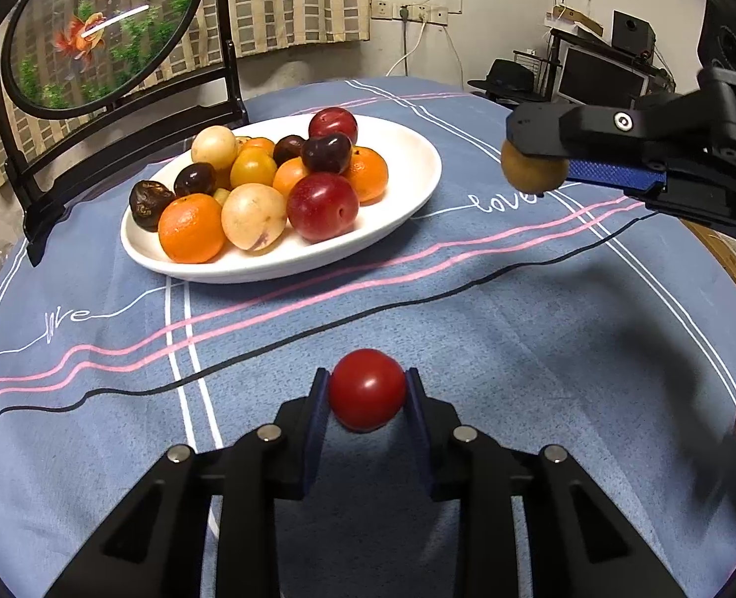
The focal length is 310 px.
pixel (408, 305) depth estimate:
158 mm.
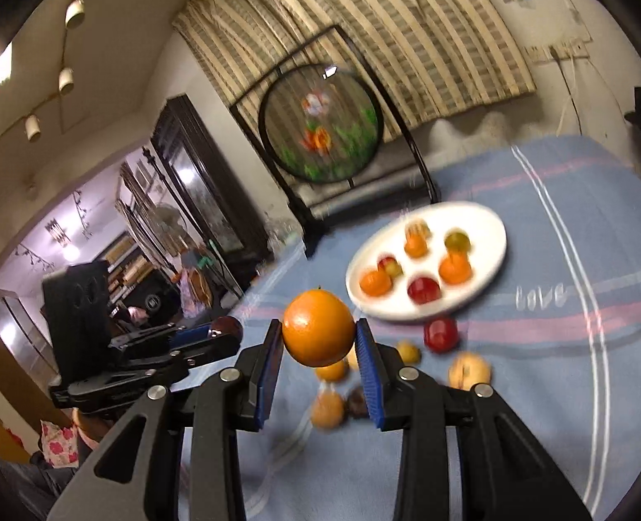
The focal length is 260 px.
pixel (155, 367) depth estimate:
129 mm.
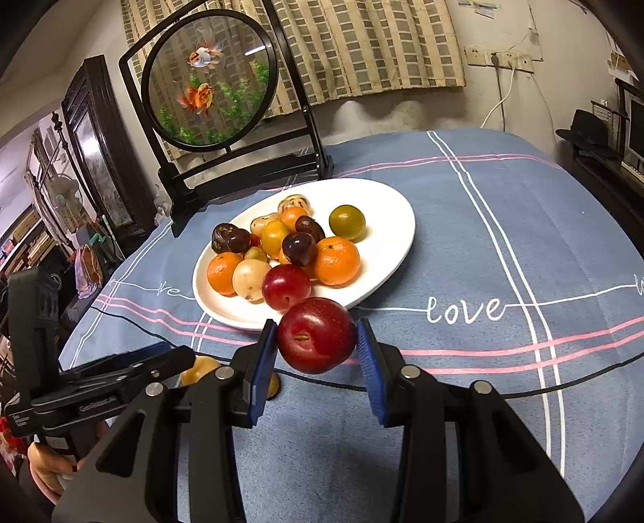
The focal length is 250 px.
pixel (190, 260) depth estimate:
357 mm.
